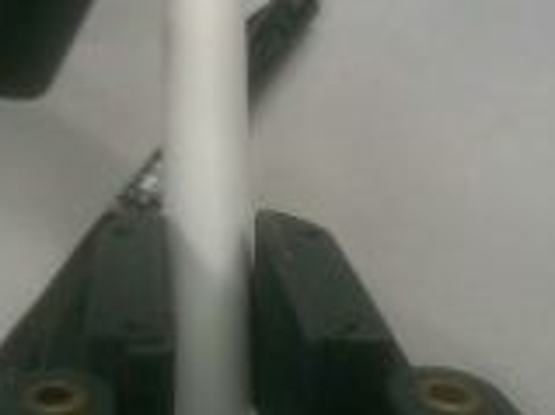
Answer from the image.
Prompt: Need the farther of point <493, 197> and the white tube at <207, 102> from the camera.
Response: Point <493, 197>

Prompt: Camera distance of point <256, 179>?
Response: 7.0 inches

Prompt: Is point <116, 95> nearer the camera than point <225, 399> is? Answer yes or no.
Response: No

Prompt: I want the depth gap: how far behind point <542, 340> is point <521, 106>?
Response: 1.5 inches

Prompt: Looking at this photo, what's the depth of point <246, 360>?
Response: 3.5 inches

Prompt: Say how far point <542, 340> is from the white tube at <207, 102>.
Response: 3.6 inches

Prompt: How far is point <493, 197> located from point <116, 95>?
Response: 3.7 inches

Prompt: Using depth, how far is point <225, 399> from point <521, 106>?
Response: 5.2 inches

